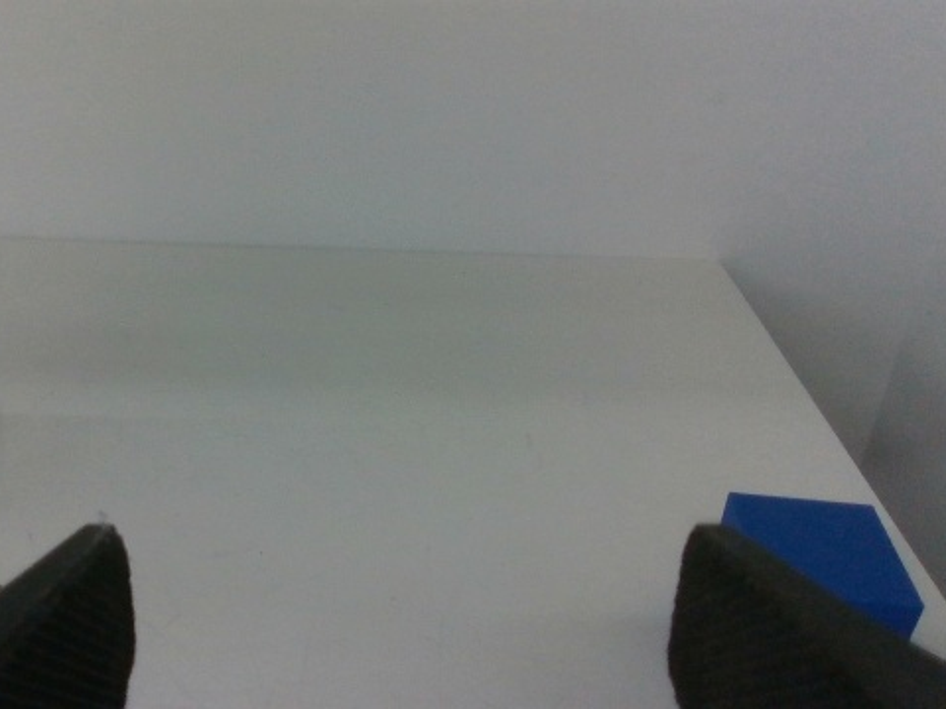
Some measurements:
how far do I still have to push forward to be even with the blue cube near <820, 558>
(in centimetres)
Answer:
14.1 cm
Is the blue cube near <820, 558> leftward or rightward of the gripper?
Answer:
right
